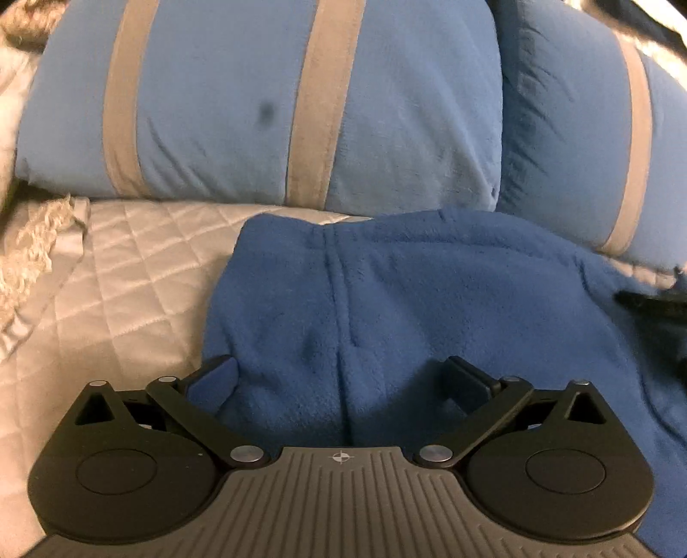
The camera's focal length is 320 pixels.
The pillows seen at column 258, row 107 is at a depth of 230 mm.
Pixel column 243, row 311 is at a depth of 141 mm.
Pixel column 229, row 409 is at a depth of 117 mm.
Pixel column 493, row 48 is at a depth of 232 mm.
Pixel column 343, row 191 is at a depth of 282 mm.
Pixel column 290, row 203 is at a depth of 296 mm.
